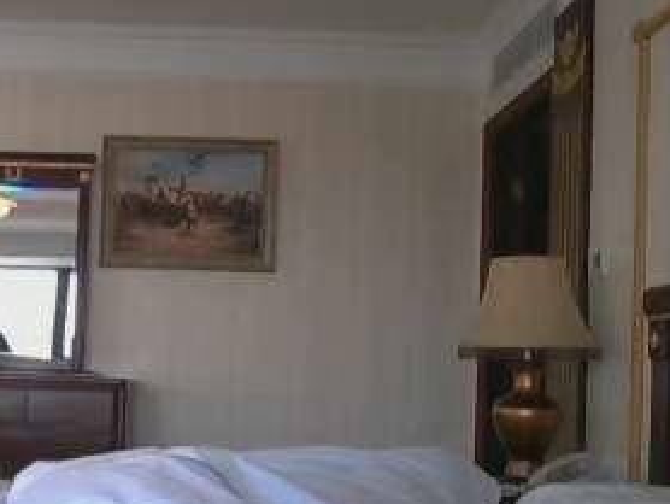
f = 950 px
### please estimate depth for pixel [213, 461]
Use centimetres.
Depth: 109.7 centimetres.

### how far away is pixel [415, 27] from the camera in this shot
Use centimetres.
Around 443.0 centimetres.

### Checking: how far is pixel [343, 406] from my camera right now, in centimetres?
It's roughly 431.0 centimetres from the lens.

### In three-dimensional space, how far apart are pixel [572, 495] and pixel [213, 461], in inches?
Roughly 54.9 inches in a straight line.

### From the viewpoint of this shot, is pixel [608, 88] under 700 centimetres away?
yes

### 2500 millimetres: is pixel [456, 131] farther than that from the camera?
yes

